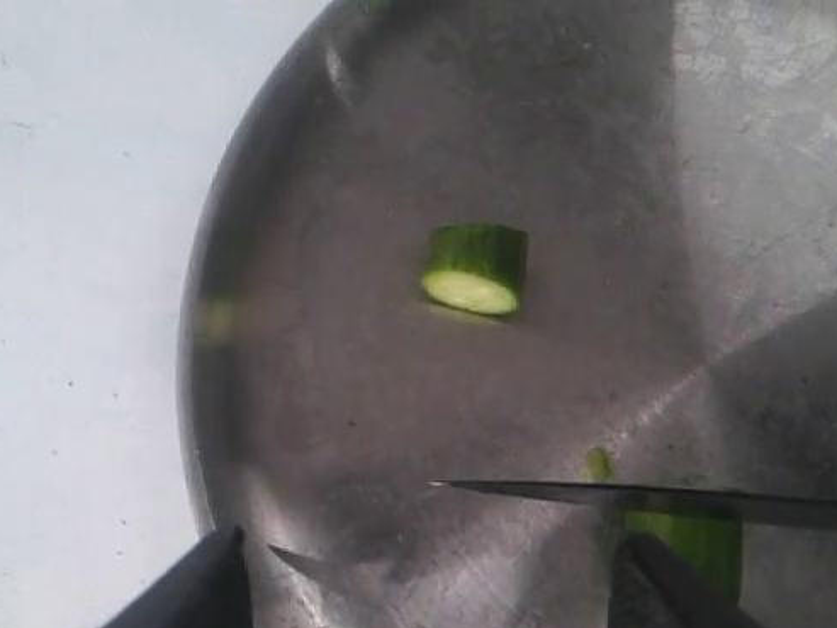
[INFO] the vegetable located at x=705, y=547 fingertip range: 7.6cm
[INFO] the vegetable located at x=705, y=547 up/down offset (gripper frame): down 2.2cm
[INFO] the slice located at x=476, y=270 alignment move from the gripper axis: right 1.0cm, up 3.1cm
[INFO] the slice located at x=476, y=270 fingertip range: 7.3cm
